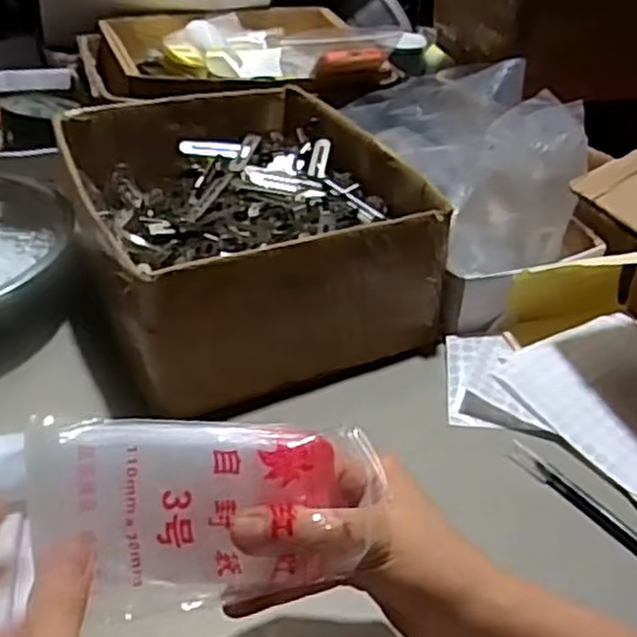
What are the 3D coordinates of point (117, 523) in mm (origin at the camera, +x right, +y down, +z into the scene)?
(-92, 95, 354)

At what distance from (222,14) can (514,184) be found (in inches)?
20.14

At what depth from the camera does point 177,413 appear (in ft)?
1.79

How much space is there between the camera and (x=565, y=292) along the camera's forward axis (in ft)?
2.12

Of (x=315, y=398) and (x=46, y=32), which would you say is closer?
(x=315, y=398)

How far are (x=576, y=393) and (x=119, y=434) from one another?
35.5 cm

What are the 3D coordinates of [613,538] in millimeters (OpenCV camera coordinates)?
(194, 145, 476)

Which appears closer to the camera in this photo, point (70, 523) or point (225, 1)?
point (70, 523)

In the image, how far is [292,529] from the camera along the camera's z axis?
0.34m

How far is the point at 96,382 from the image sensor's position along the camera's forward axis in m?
0.59

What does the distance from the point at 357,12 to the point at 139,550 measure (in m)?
0.87

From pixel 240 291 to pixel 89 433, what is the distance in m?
0.19

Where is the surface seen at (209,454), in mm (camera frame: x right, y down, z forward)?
(-50, 64, 354)

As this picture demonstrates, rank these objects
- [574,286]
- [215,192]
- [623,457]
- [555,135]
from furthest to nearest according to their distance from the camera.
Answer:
1. [215,192]
2. [574,286]
3. [555,135]
4. [623,457]

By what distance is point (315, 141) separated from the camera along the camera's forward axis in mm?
750

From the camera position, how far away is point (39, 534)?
0.35 metres

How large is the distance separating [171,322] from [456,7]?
1.747ft

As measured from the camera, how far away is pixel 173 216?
2.368 ft

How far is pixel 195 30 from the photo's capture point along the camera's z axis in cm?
90.2

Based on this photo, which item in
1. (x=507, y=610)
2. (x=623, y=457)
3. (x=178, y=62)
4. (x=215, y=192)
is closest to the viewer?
(x=507, y=610)

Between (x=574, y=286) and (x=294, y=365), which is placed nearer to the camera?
(x=294, y=365)

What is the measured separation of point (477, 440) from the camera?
549mm

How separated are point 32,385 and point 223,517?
316 millimetres
